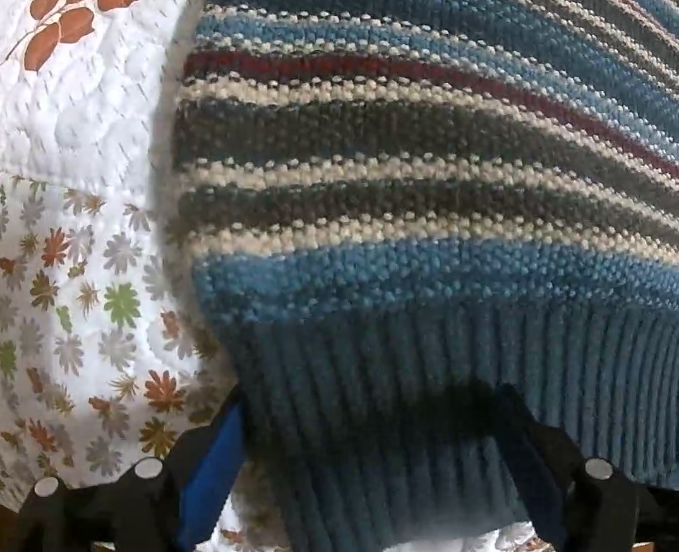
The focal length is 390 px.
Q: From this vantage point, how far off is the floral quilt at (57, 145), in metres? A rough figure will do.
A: About 0.11 metres.
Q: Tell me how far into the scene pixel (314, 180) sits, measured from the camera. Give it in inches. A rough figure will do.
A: About 4 inches.
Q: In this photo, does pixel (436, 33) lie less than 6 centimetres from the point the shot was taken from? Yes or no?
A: No.
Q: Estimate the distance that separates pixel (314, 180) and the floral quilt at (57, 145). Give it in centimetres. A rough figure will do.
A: About 10 centimetres.
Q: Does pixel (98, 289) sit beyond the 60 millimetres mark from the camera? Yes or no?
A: Yes.
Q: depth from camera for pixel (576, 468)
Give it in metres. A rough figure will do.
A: About 0.06 metres.
